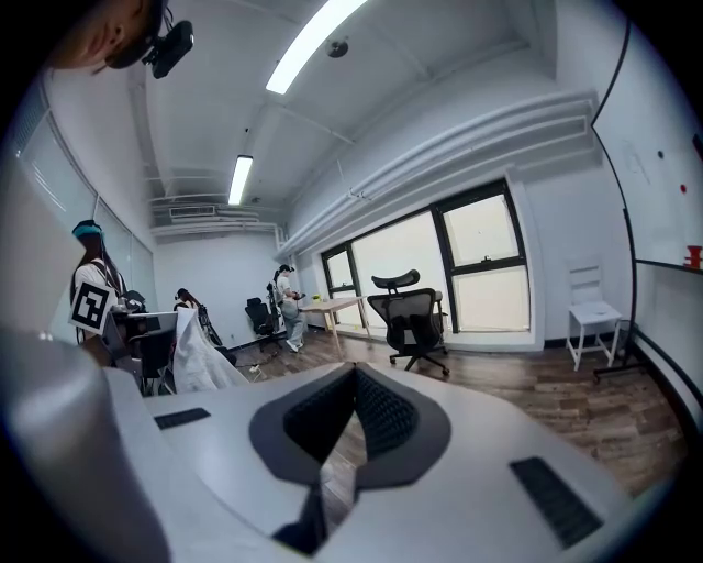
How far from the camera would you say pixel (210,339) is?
It's roughly 105.8 in from the lens.
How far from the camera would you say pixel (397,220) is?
It's roughly 89.7 in from the lens.
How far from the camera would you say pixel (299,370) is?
It's roughly 77.6 in from the lens.
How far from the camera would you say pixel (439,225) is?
It's roughly 72.2 in from the lens.
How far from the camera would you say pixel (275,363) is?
It's roughly 88.5 in from the lens.
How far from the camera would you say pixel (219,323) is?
It's roughly 113.2 in from the lens.
